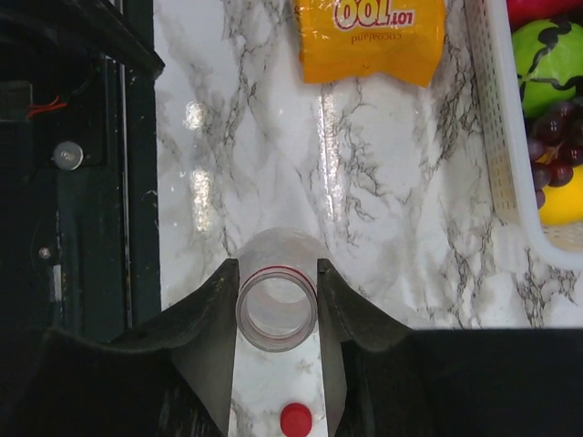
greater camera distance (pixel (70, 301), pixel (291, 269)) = pixel (70, 301)
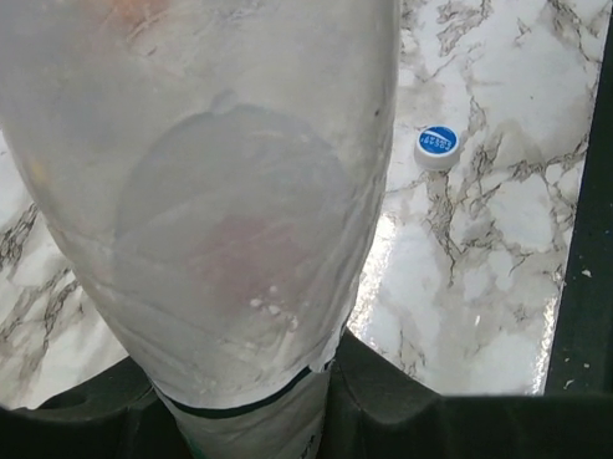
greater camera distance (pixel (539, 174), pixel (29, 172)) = pixel (539, 174)
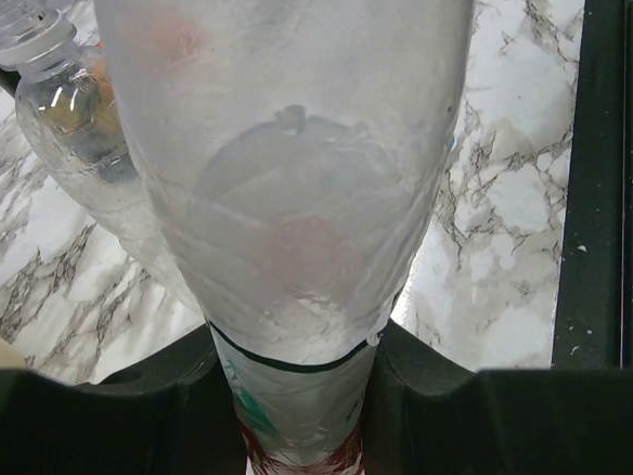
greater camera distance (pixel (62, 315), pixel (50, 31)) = pixel (62, 315)
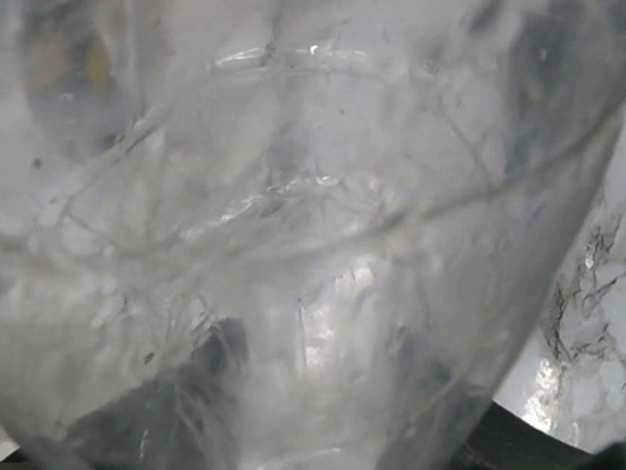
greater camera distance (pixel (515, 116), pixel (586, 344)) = pixel (515, 116)
